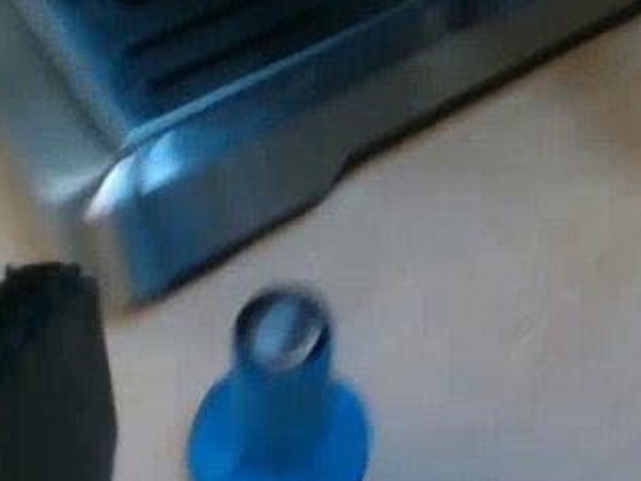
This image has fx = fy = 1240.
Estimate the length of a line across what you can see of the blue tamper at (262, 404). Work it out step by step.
Physical size ≈ 4.5 cm
Endpoints: (201, 404), (363, 404)
Apparent size = 363 - 201 = 162 px
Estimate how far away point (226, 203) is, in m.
0.371
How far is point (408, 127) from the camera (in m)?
0.437
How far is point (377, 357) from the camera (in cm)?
38.0
